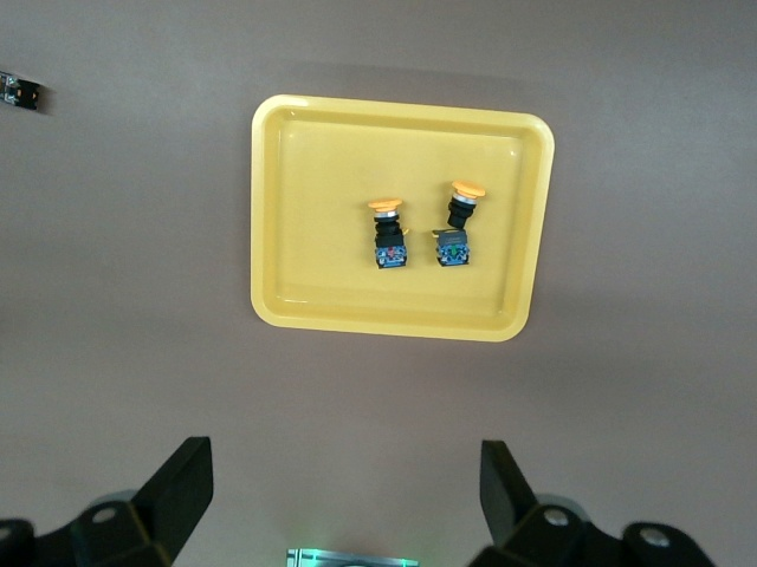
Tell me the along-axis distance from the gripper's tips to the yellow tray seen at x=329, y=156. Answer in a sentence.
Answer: Looking down the gripper's axis, the fingertips are behind the yellow tray by 0.389 meters.
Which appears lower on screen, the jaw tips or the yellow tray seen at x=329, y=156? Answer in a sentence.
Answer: The jaw tips are lower in the frame.
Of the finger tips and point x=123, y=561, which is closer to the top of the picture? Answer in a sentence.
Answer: The finger tips are closer to the top edge than point x=123, y=561.
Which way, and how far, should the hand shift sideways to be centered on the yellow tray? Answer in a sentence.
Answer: Laterally, the yellow tray lies away from the gripper tips by 0.046 meters to the left.
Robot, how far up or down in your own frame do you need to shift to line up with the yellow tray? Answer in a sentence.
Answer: To line the gripper up with the yellow tray in its own frame, it must move 0.166 meters up.
